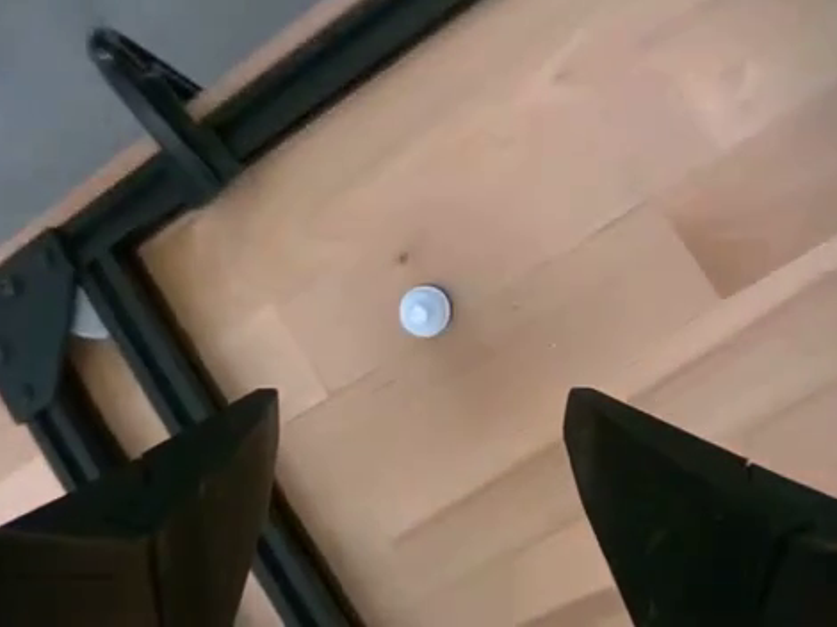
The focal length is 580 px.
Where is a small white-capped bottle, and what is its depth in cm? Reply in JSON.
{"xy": [422, 312], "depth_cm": 21.9}
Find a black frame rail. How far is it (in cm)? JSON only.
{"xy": [157, 360], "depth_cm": 23.7}
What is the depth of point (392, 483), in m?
0.241
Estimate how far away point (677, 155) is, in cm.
21.6
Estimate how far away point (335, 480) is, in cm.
24.5
